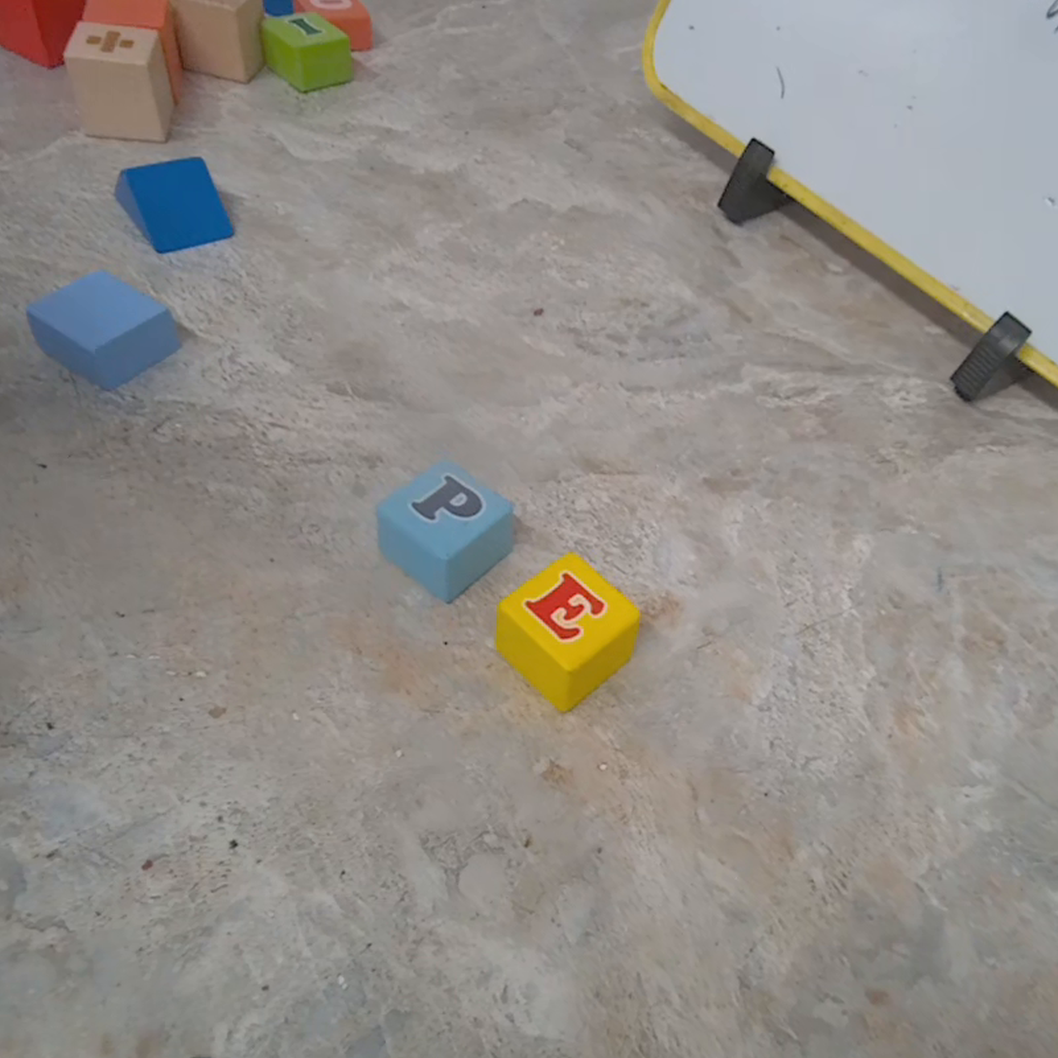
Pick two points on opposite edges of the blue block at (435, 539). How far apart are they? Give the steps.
True span ≈ 3.2 cm
Edges: (409, 574), (479, 484)
Apparent span = √((479 - 409)² + (574 - 484)²) = 114 px
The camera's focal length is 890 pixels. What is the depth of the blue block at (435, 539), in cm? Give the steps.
Distance = focal length · true span / apparent span = 890 · 3.2 / 114 = 25.0 cm
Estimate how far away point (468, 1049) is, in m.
0.195
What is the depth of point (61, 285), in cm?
32.3
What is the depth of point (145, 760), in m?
0.222
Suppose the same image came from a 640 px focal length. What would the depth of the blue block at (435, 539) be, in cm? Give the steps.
Distance = focal length · true span / apparent span = 640 · 3.2 / 114 = 18.0 cm
